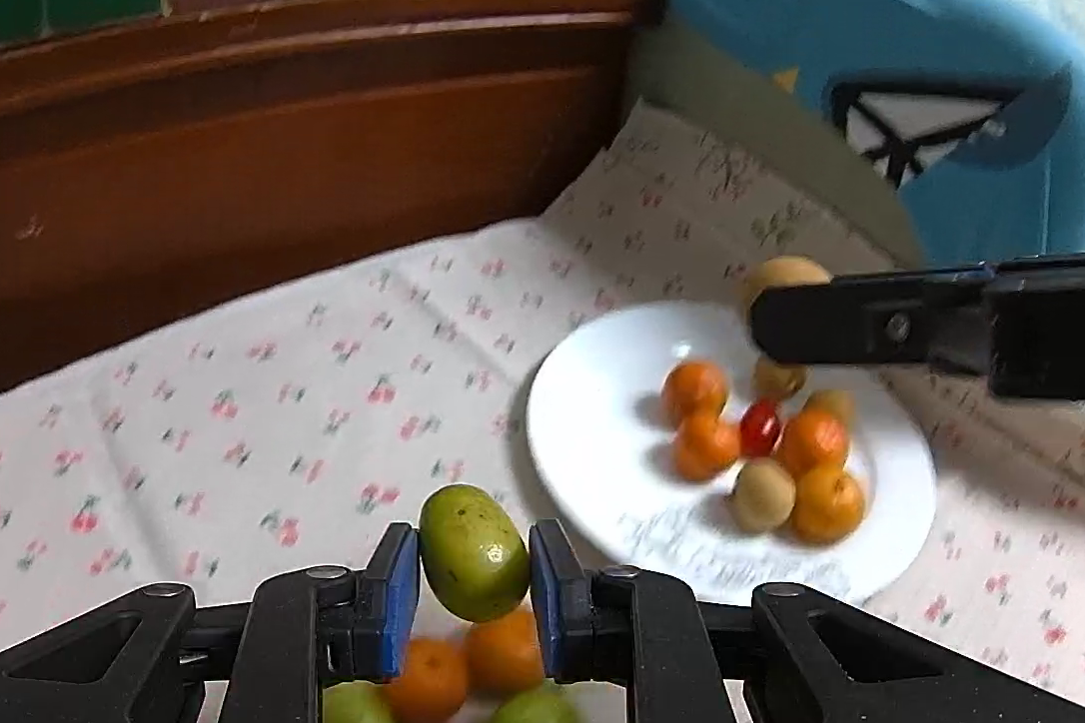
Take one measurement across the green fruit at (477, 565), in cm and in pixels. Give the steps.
Physical span ≈ 3.1 cm
Opposite edges: (439, 489), (504, 618)
Span in pixels = √((504 - 439)² + (618 - 489)²) = 144 px
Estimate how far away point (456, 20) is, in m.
0.379
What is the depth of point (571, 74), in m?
0.455
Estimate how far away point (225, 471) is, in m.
0.309
